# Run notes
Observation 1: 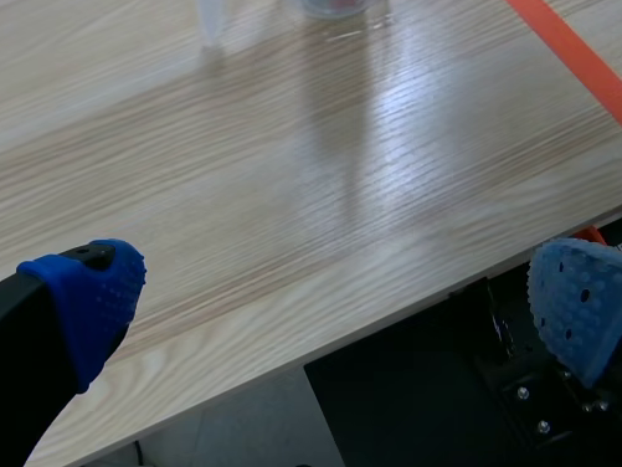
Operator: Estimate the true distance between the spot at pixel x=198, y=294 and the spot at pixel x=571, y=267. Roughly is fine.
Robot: 8 in
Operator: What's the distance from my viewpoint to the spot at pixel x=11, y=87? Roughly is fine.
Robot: 13 in
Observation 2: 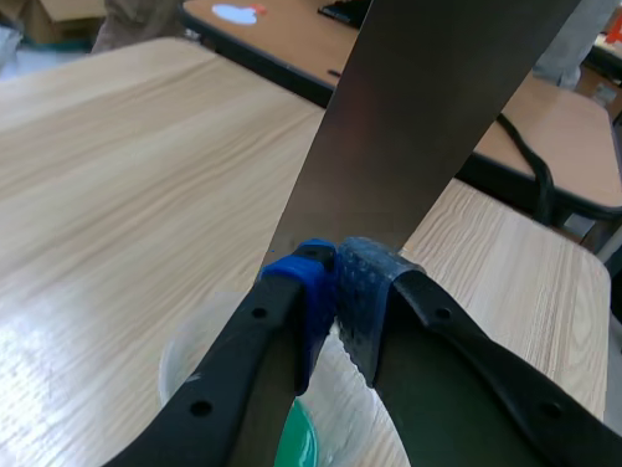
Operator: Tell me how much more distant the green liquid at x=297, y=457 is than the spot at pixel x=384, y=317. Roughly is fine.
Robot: 5 in
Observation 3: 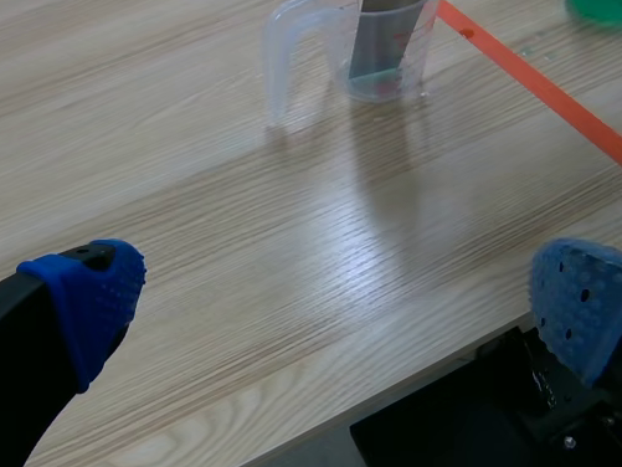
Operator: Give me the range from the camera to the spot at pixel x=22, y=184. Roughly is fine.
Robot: 15 in
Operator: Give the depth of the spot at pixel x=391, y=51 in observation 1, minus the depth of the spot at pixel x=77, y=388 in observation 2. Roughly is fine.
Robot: 2 in
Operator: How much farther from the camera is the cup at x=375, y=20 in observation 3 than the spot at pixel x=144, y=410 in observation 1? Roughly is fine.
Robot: 3 in
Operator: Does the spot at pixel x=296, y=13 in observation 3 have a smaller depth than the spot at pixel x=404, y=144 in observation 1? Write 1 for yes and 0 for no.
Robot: 0
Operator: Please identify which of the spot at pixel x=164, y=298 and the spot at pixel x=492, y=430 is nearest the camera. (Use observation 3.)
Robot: The spot at pixel x=164, y=298
